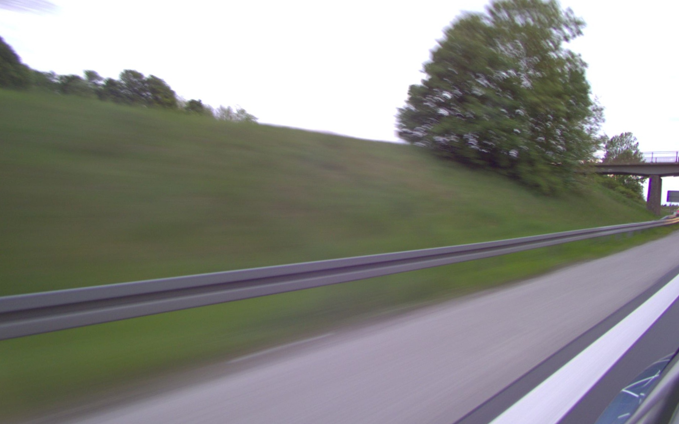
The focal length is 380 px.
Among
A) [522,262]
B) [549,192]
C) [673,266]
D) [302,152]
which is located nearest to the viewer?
[522,262]

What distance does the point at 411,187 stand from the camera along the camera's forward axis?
624 inches

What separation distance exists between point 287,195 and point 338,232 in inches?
72.6

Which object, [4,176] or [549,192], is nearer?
[4,176]

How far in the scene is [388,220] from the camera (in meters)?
11.9

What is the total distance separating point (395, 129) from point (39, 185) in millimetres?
24565

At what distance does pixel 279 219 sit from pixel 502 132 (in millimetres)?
19088

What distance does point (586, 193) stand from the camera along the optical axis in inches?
1359

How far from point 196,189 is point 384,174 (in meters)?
9.38

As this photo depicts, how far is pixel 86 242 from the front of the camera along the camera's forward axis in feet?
21.4

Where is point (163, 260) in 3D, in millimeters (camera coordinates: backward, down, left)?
(-6793, 850, 3196)

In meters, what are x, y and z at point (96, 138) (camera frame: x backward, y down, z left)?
(-9.47, -1.80, 6.21)

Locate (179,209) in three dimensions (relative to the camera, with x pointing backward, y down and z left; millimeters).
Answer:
(-8298, -56, 3545)

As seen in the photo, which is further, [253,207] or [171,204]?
[253,207]

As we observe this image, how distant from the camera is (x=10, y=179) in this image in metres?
6.76

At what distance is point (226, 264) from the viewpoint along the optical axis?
294 inches

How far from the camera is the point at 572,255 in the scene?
10.8 metres

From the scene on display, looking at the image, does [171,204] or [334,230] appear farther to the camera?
[334,230]

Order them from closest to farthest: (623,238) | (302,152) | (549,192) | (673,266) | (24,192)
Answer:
1. (24,192)
2. (673,266)
3. (302,152)
4. (623,238)
5. (549,192)

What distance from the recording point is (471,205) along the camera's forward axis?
16.3 meters

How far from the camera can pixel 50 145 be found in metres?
8.50

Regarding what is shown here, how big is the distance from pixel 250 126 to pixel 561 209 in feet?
61.7

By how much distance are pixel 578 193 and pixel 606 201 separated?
5.25 metres
